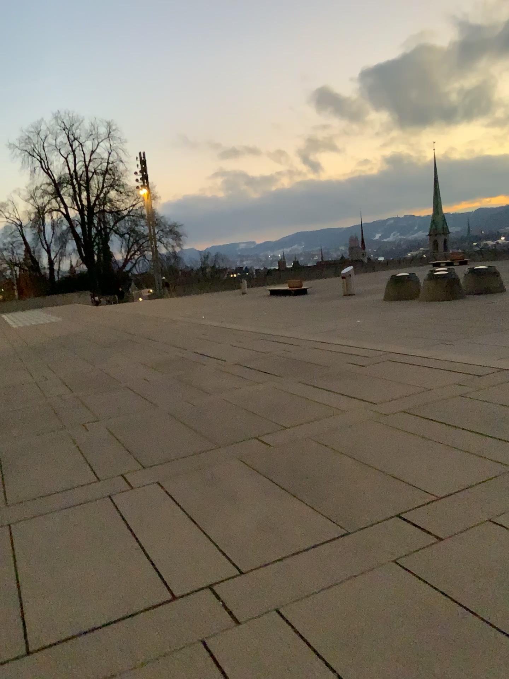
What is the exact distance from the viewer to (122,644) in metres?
2.68

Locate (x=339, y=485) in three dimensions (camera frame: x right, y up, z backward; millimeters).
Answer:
(636, -1133, -4168)

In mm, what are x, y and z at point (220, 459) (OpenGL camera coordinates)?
(-293, -1118, -4973)

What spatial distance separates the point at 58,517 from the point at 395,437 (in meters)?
2.83

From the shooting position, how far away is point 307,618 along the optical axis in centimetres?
270

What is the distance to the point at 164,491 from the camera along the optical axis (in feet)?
14.5

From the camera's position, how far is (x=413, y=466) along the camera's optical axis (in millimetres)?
4316

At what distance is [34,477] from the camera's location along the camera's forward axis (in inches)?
195

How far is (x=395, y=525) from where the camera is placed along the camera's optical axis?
3492 mm

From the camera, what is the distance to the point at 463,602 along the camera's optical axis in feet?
8.82

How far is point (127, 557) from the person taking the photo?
3477 mm

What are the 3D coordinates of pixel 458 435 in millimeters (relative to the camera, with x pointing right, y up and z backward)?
(1742, -873, -4785)

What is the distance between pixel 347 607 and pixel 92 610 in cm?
133

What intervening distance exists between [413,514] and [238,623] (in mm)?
1412

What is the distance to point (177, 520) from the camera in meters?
3.90
